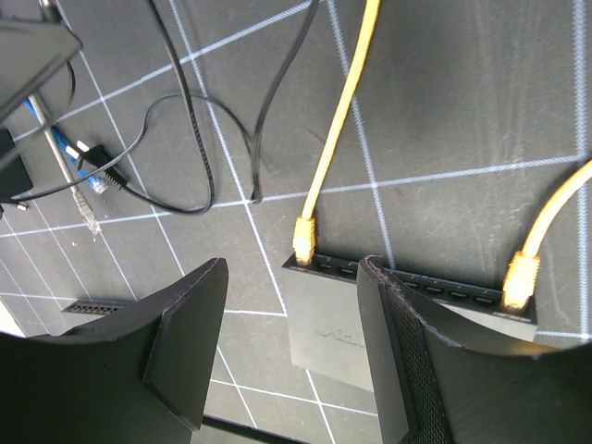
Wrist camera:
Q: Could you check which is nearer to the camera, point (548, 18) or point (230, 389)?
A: point (548, 18)
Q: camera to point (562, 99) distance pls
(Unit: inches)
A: 6.5
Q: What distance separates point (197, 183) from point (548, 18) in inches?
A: 9.5
